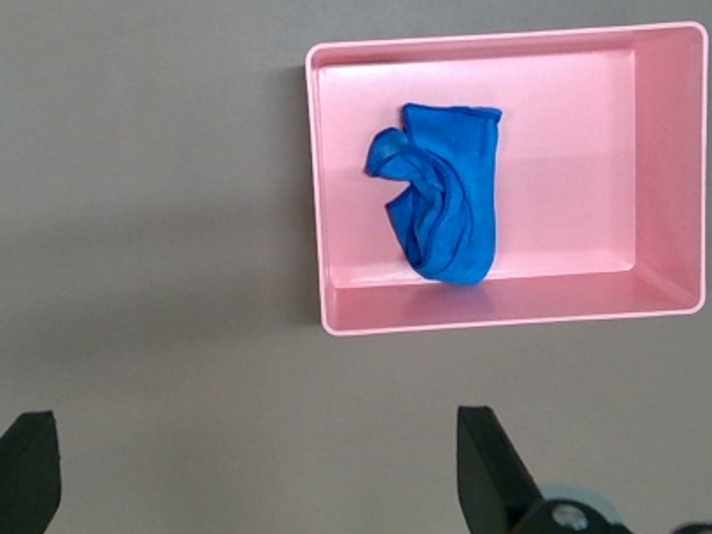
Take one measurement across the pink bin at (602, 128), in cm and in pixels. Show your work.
True size ≈ 33.4 cm
Opposite edges: (315, 190), (704, 167)
Size in pixels = √((704 - 315)² + (190 - 167)²) = 390 px
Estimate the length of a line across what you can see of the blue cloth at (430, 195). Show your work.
True size ≈ 16.1 cm
Opposite edges: (427, 278), (434, 108)
Size in pixels = √((434 - 427)² + (278 - 108)²) = 170 px
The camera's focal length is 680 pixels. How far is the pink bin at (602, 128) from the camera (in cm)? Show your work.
Depth = focal length · true size / size in pixels = 680 · 33.4 / 390 = 58.2 cm
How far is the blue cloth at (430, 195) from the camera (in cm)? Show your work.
Depth = focal length · true size / size in pixels = 680 · 16.1 / 170 = 64.4 cm
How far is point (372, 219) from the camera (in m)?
0.655
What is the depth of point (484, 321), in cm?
58.2
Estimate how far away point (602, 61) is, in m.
0.629
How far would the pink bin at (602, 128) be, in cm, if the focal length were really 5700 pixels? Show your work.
Depth = focal length · true size / size in pixels = 5700 · 33.4 / 390 = 488.2 cm
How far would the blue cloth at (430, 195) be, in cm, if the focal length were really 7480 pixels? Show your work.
Depth = focal length · true size / size in pixels = 7480 · 16.1 / 170 = 708.4 cm
